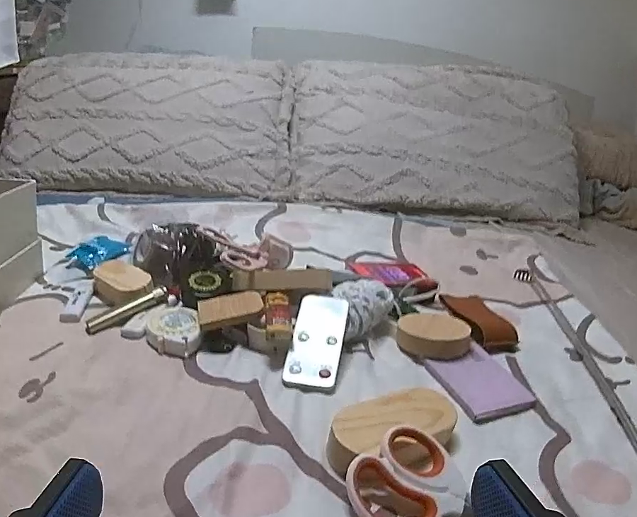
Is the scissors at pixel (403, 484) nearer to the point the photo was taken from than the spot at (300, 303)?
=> yes
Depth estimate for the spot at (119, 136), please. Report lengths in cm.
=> That's 80.4 centimeters.
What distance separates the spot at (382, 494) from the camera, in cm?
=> Maybe 20.7 centimeters.
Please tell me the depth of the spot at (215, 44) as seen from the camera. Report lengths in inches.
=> The depth is 49.6 inches.
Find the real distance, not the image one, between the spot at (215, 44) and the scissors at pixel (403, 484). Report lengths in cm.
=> It's about 137.9 centimeters.
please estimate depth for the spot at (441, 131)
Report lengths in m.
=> 0.886 meters from the camera.
